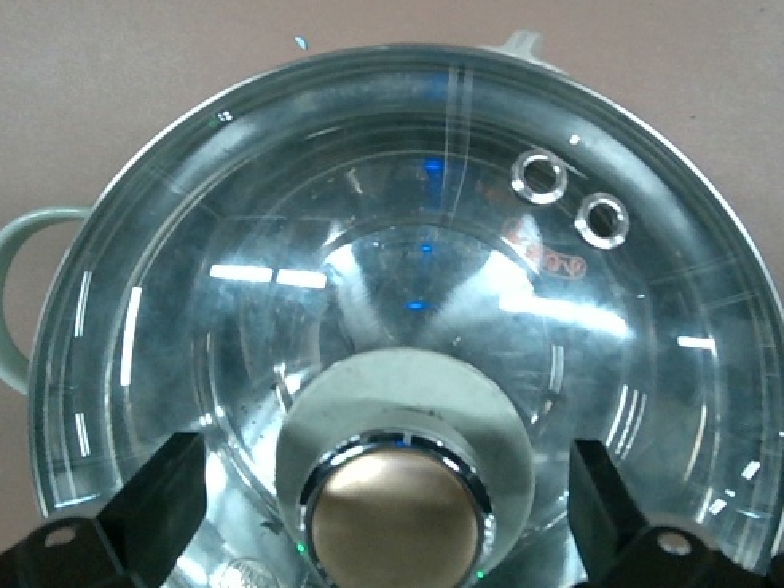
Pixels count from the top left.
The TCP must translate sideways to align with the coppery knob at pixel (391, 528), by 0.3 cm to the right.
